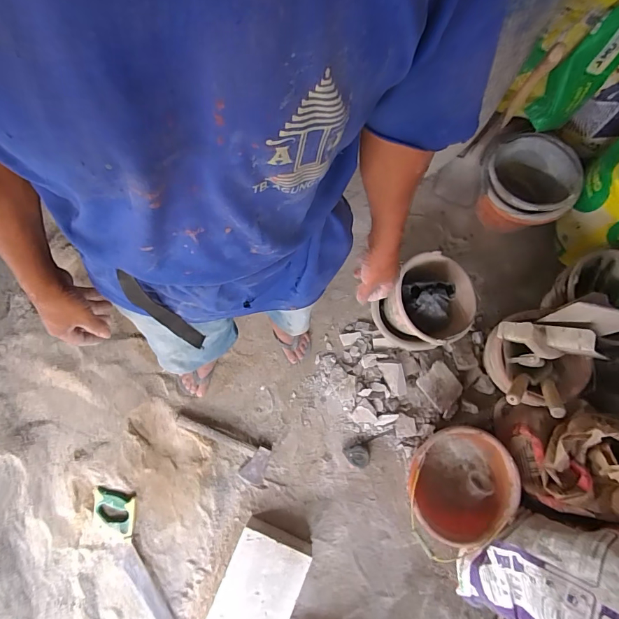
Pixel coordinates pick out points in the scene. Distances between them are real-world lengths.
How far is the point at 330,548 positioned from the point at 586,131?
5.009 feet

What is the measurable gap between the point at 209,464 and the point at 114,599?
17.69 inches

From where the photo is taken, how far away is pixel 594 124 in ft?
4.028

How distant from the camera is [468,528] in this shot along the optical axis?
1032 millimetres

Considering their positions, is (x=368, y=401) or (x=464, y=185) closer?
(x=368, y=401)

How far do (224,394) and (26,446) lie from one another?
1.905 feet

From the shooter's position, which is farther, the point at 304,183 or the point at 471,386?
the point at 471,386

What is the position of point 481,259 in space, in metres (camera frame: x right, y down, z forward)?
(0.597, -0.172, 1.375)

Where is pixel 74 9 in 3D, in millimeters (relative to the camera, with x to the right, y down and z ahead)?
(-94, -120, 154)

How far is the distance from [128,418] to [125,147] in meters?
1.130

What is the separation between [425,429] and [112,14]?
4.078 feet

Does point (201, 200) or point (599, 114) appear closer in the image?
point (201, 200)

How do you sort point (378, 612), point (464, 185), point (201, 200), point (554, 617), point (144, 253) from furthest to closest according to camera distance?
point (464, 185) → point (378, 612) → point (554, 617) → point (144, 253) → point (201, 200)

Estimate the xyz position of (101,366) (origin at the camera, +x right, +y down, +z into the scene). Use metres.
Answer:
(-0.627, 0.171, 1.167)

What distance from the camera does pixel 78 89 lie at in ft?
0.596

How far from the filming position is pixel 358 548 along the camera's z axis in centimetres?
117.2

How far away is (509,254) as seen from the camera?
1.416 meters

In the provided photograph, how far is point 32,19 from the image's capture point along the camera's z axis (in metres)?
0.155

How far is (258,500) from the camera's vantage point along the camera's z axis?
1.188 metres

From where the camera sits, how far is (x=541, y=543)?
36.14 inches

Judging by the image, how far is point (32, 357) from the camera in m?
1.176

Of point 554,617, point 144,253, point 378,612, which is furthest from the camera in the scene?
point 378,612

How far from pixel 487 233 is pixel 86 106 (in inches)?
55.88
